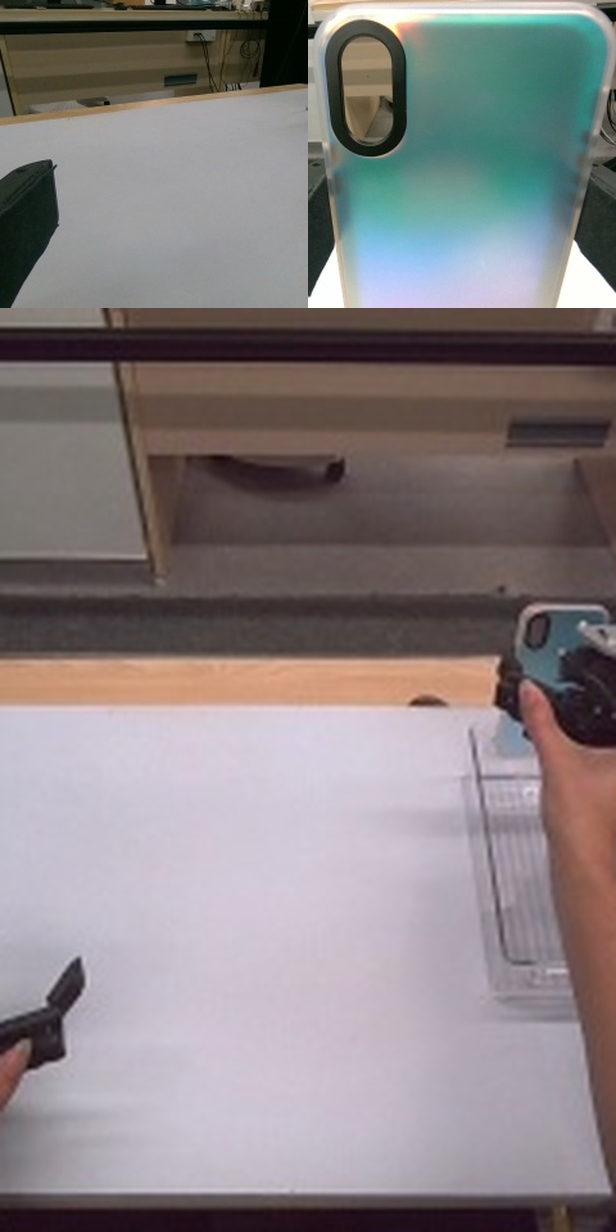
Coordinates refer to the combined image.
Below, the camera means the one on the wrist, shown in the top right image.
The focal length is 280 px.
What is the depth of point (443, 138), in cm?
7.3
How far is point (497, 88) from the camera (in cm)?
6.8
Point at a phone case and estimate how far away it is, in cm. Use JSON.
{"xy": [461, 159], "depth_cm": 7.5}
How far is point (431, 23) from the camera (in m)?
0.06
